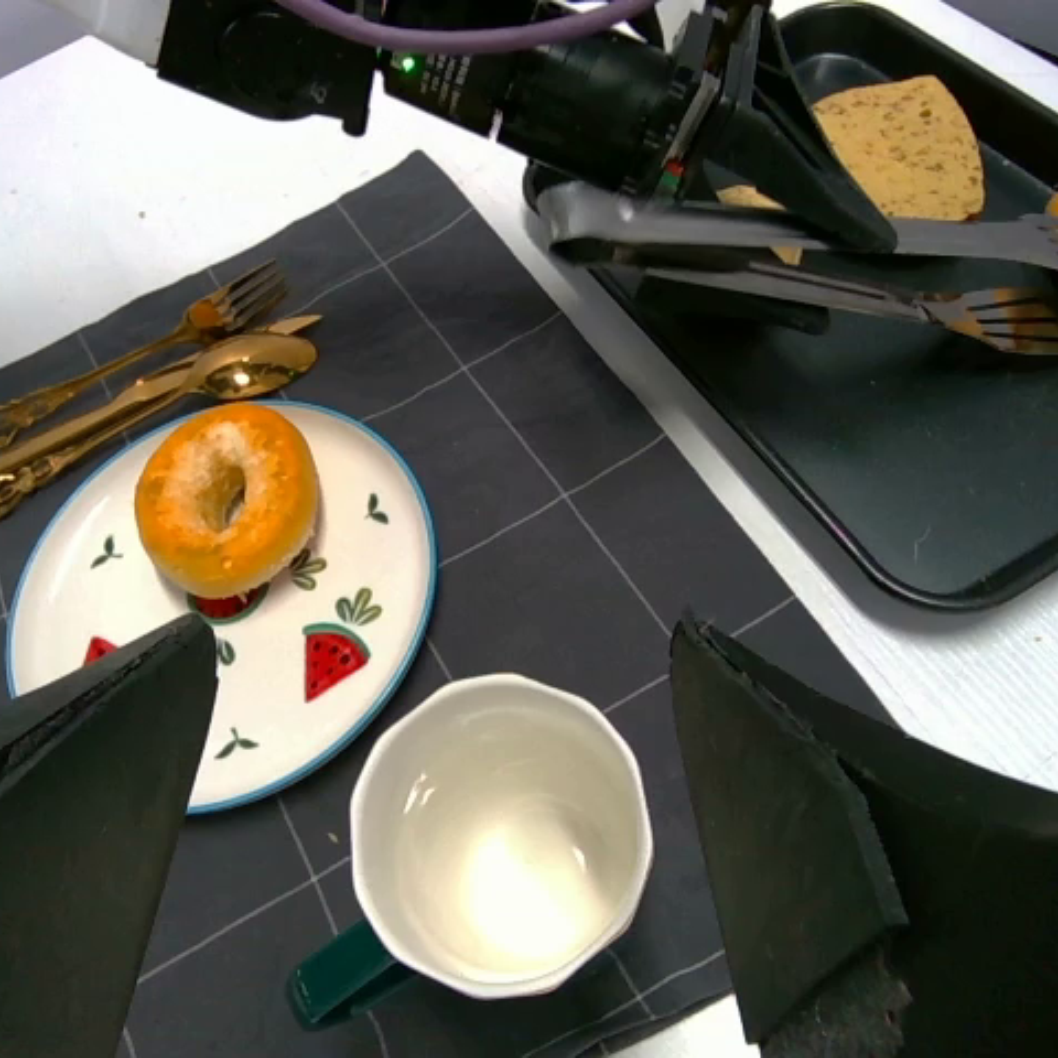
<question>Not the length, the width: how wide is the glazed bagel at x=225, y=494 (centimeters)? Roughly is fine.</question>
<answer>About 8 centimeters.</answer>
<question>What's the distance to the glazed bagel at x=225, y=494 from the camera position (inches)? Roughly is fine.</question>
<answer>It's 16 inches away.</answer>
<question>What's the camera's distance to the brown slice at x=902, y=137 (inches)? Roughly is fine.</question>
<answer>17 inches from the camera.</answer>
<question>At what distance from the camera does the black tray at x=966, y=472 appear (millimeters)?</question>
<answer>Estimated at 374 millimeters.</answer>
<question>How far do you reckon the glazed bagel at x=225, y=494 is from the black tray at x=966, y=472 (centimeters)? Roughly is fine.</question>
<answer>Somewhere around 33 centimeters.</answer>
